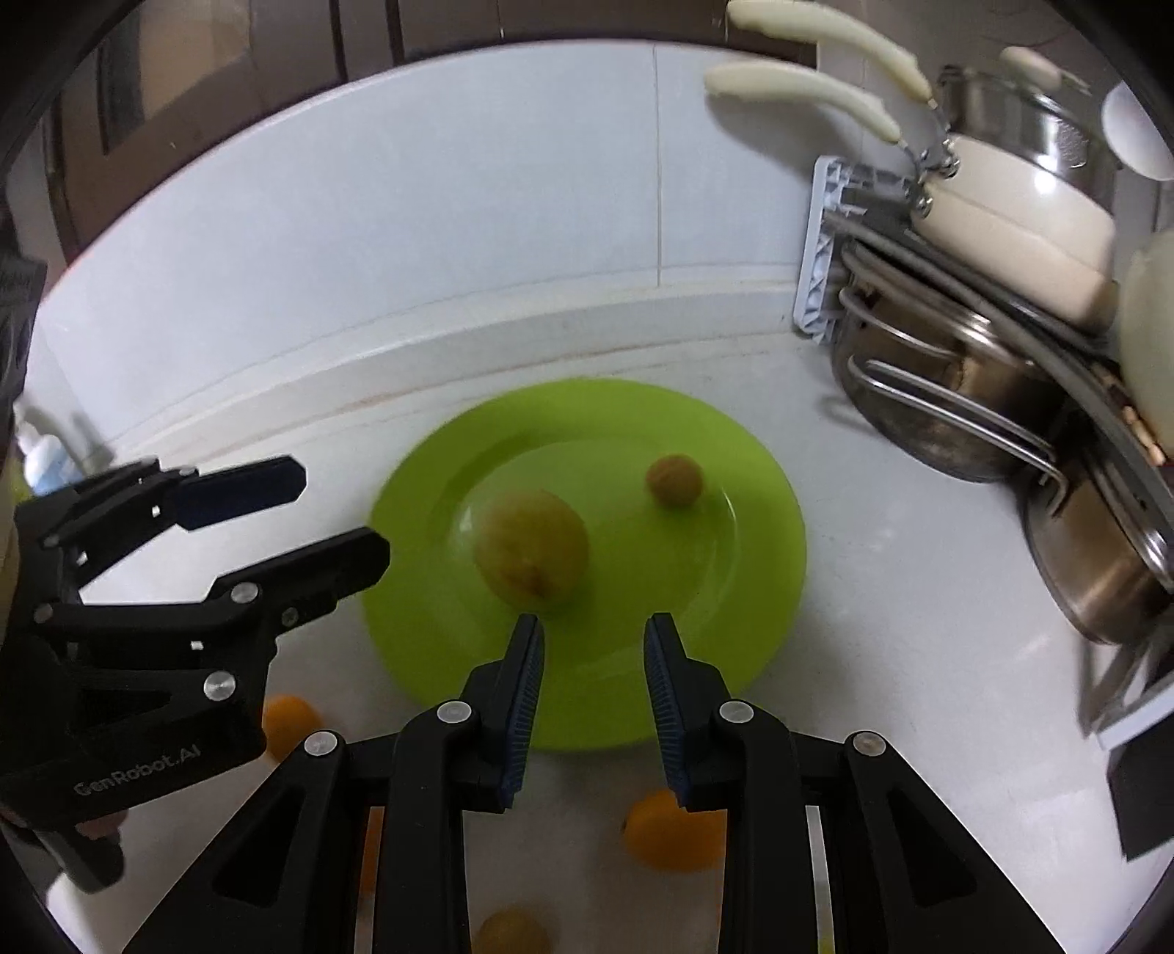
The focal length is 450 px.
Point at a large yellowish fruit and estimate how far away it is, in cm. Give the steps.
Location: (529, 547)
Endpoints: (473, 554), (589, 545)
Size in pixels = sqrt((589 - 473)^2 + (554 - 545)^2) = 116 px
True size ≈ 5.0 cm
Distance = focal length * true size / size in pixels = 450 * 5.0 / 116 = 19.4 cm
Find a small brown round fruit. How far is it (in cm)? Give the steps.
Location: (674, 480)
Endpoints: (669, 454), (680, 509)
Size in pixels = sqrt((680 - 669)^2 + (509 - 454)^2) = 56 px
True size ≈ 2.9 cm
Distance = focal length * true size / size in pixels = 450 * 2.9 / 56 = 23.3 cm
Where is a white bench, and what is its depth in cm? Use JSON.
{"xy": [916, 624], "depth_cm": 18.1}
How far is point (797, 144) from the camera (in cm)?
24.2
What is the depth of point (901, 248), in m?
0.20
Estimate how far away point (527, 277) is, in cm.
30.3
